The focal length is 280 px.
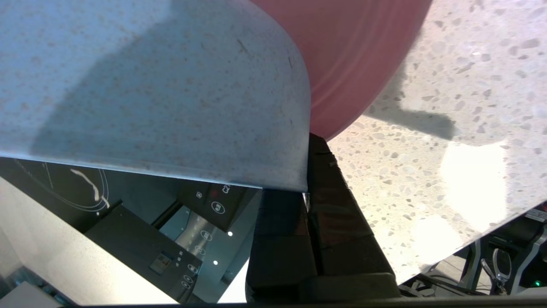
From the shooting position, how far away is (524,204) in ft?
0.457
